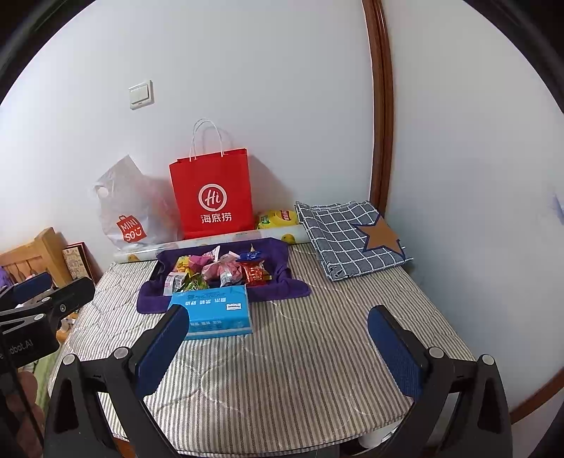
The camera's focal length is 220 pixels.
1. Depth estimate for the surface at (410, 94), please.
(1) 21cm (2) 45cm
(2)
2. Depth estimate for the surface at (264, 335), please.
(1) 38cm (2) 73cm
(1)
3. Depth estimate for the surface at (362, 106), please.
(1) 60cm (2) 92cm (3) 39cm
(1)
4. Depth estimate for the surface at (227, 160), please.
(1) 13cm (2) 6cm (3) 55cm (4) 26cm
(3)
